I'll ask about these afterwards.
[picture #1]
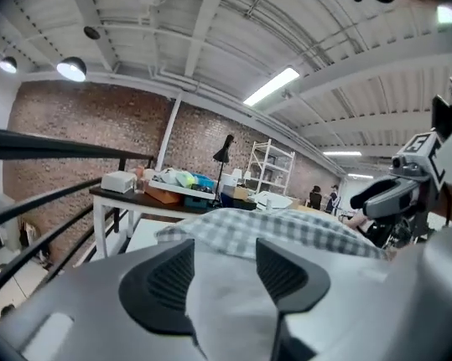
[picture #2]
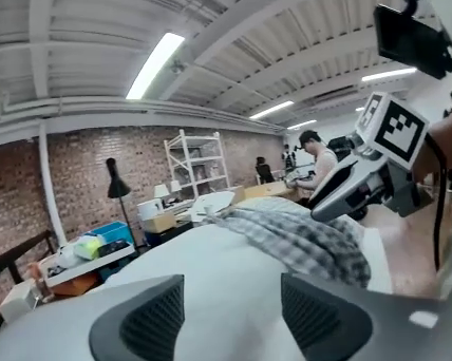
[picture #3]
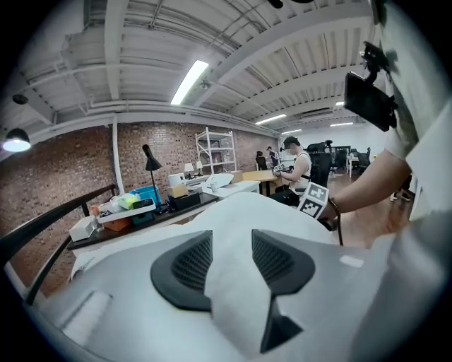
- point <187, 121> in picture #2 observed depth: 3.6 m
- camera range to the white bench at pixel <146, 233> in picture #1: 0.3 m
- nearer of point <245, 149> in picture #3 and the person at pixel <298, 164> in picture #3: the person at pixel <298, 164> in picture #3
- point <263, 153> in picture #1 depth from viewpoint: 3.5 m
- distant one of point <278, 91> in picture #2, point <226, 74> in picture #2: point <278, 91> in picture #2
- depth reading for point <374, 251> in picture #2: 0.3 m
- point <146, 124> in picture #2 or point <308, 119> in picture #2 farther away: point <308, 119> in picture #2
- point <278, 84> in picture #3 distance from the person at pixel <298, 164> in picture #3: 2.6 m
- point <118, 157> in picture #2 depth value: 2.5 m
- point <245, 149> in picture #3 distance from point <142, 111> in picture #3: 4.0 m
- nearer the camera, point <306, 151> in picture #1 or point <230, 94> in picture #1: point <230, 94> in picture #1
